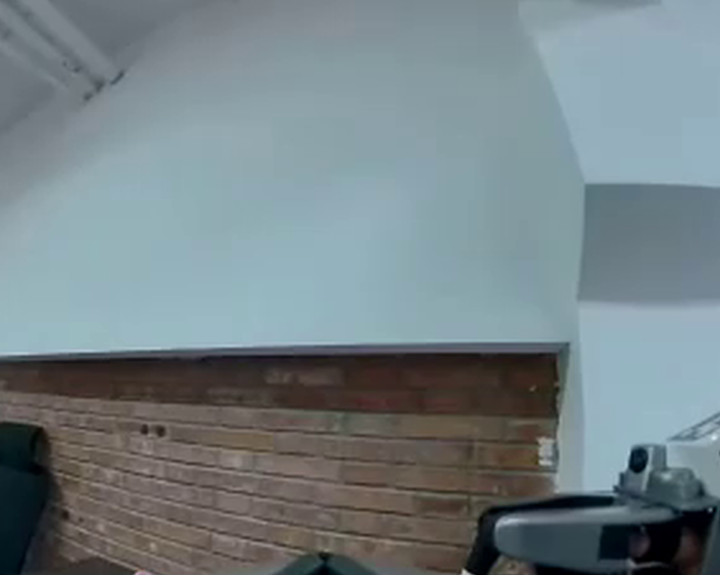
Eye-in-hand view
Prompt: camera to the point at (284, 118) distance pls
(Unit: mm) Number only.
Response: 1123

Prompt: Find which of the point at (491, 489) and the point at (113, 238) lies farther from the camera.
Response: point at (113, 238)

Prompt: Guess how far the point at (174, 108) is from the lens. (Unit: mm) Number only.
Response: 1336

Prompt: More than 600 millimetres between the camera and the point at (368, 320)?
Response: yes

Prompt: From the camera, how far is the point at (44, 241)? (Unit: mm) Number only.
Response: 1332

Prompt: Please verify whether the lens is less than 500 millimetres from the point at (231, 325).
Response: no

